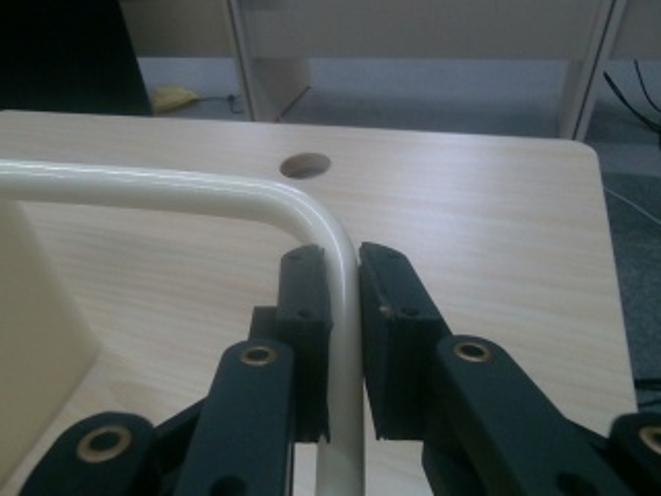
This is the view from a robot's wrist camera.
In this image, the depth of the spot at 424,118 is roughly 195.9cm.
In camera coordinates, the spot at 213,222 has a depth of 37.9cm.
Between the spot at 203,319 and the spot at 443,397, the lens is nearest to the spot at 443,397.
